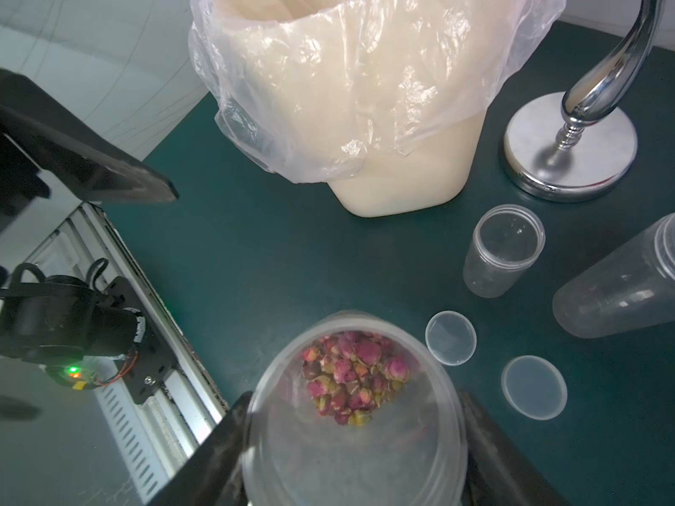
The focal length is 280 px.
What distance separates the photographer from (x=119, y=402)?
419mm

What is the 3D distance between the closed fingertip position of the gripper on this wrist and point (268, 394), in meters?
0.029

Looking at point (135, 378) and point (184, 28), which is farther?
point (184, 28)

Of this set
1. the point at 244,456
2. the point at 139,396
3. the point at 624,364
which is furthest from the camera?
the point at 139,396

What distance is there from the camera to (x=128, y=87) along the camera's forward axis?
0.551 metres

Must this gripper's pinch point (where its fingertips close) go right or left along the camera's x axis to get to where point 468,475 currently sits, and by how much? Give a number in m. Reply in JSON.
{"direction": "right", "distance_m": 0.030}

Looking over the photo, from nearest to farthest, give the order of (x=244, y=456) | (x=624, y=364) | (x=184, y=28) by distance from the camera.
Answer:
(x=244, y=456), (x=624, y=364), (x=184, y=28)

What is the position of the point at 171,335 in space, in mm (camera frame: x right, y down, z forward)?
(-238, 112, 427)

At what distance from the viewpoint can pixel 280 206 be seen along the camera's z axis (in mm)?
463

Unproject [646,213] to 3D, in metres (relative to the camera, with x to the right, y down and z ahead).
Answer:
(0.359, -0.042, 0.309)

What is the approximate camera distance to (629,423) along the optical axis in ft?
0.845

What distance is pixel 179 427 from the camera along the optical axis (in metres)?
0.382

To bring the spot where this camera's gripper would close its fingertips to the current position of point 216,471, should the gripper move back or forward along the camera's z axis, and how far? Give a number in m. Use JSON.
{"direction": "back", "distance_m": 0.023}

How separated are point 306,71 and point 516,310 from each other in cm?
31.4

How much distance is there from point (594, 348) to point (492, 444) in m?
0.315

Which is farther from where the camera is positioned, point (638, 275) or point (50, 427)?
point (50, 427)

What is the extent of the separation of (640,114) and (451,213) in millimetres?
272

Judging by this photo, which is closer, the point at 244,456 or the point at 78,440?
the point at 244,456

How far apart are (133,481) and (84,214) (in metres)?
0.459

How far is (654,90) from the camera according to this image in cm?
35.2

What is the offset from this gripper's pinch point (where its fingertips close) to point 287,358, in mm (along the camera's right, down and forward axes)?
(-21, -18, -6)

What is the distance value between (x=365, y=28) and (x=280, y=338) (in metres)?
0.334

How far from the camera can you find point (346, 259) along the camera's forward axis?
0.399m

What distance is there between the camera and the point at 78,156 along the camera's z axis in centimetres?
16.0

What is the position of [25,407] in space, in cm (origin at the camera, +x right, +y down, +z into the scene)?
(-47.4, 22.0, 46.6)

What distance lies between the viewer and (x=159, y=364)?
41.1 cm

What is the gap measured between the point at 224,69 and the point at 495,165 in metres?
0.350
